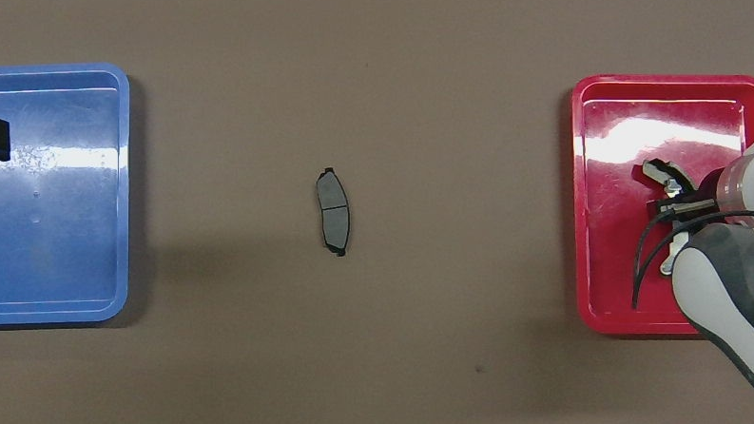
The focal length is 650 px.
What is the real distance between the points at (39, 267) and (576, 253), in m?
0.695
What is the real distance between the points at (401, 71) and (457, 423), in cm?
46.4
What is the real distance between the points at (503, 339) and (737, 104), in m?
0.445
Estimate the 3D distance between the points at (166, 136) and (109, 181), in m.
0.094
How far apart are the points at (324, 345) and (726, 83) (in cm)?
62.6
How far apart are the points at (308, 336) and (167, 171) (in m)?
0.288
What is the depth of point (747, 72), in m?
0.877
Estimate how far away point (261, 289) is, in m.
0.849
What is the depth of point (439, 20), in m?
0.889
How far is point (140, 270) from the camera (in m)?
0.849
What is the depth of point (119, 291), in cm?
82.6
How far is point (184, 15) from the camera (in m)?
0.888
